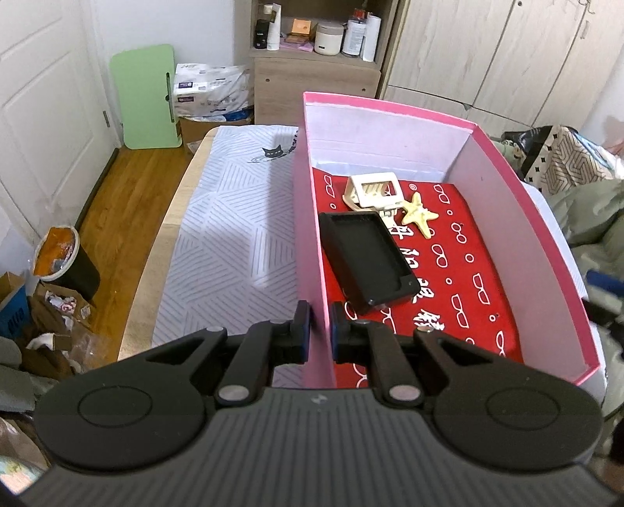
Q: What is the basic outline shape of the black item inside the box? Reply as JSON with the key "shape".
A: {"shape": "rectangle"}
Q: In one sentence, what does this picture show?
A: A black two-fingered gripper reaches toward a pink-edged open box on a table in a cluttered room, with a few small items on a red patterned lining inside.
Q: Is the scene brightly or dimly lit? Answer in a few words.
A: Brightly lit
Q: How far is the black tray near (367, 261) from me, looking through this camera in m? A rough figure will do.
A: Approximately 0.23 m
Q: Tell me how far into the scene pixel (186, 236) sits, measured from the camera. Report lengths in m. A rough figure will do.
A: Approximately 0.28 m
Q: depth of the yellow starfish near (419, 213)
Report lengths in m. A rough figure will do.
A: Approximately 0.29 m
